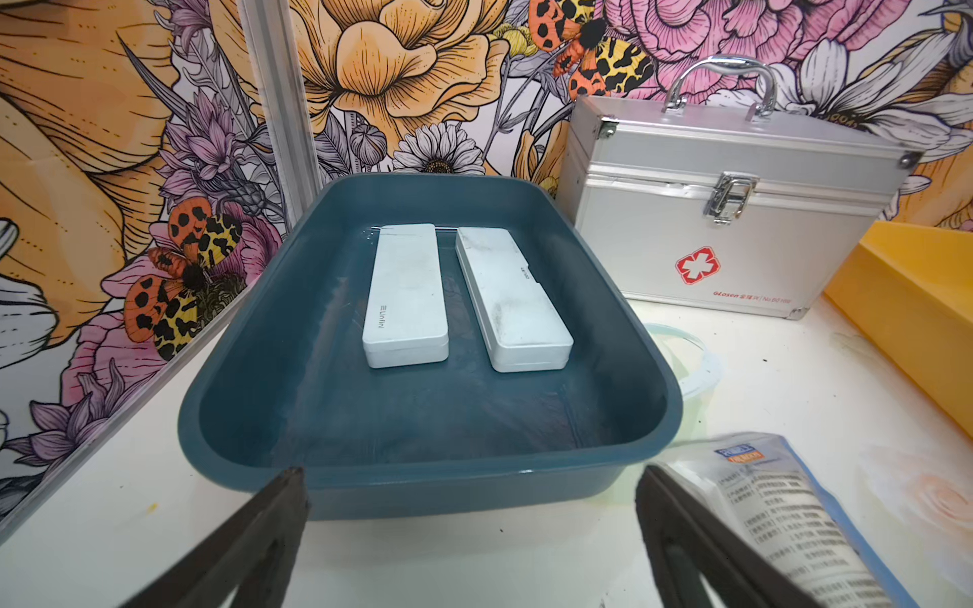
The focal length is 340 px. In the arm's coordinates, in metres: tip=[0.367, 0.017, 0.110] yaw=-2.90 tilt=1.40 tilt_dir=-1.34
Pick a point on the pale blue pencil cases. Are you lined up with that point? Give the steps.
Pale blue pencil cases: pixel (405, 295)
Where the gripper would land, going straight down: below the picture
Offset right in the picture ~ -0.056 m
Offset up in the picture ~ 0.187 m
Picture right, in the arm's axes = (cos(yaw), sin(yaw)) = (cos(-2.90), sin(-2.90)) = (-0.971, -0.239)
Picture up, in the arm's axes = (-sin(yaw), cos(yaw)) = (0.239, -0.971)
Move = offset right * picture right + offset up * picture up = -0.056 * (-0.971, -0.239) + 0.187 * (0.239, -0.971) = (0.099, -0.168) m
Goal = tip + move = (0.367, 0.017) + (0.099, -0.168) = (0.466, -0.151) m
Length of the move = sqrt(0.099**2 + (-0.168)**2) = 0.195 m
Lined up (within 0.02 m)? 0.195 >= 0.02, so no
